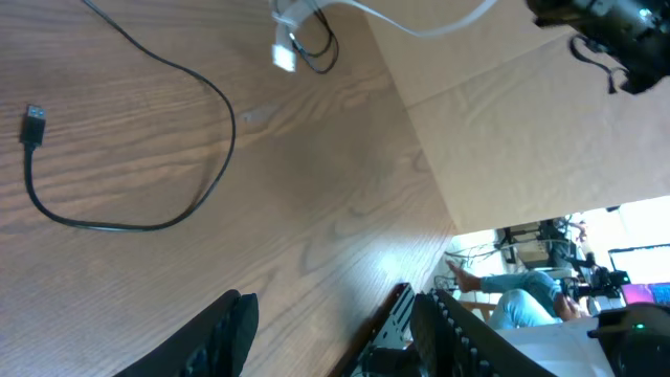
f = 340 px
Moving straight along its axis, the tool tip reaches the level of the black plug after 262 mm.
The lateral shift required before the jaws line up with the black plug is 300 mm left.
